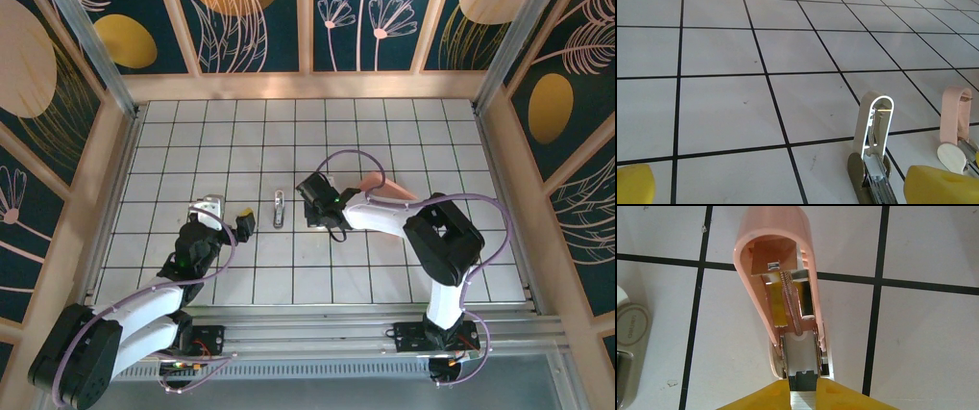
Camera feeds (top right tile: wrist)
To bring the tool in line with the pink stapler at (956, 116), nudge it right.
For the fingertips to be even with the pink stapler at (956, 116), the arm must advance 13 centimeters.
